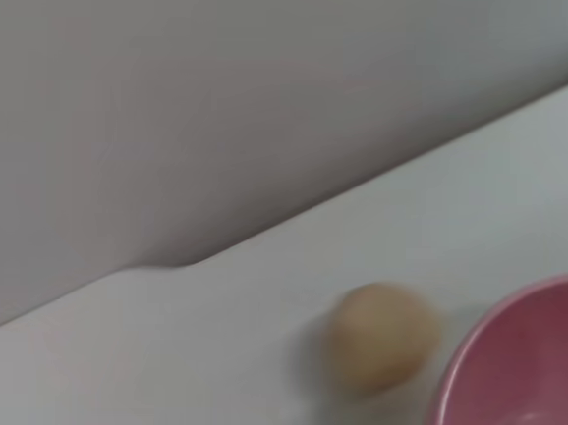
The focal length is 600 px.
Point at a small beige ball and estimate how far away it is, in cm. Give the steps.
Position in the image: (378, 335)
Endpoints: (337, 302), (416, 373)
Size in the image = √((416 − 337)² + (373 − 302)²) = 106 px
True size ≈ 5.7 cm
Distance from the camera = focal length × true size / size in the image = 600 × 5.7 / 106 = 32.3 cm
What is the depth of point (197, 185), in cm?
38.2
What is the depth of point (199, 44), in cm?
31.2
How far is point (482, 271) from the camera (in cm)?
35.1
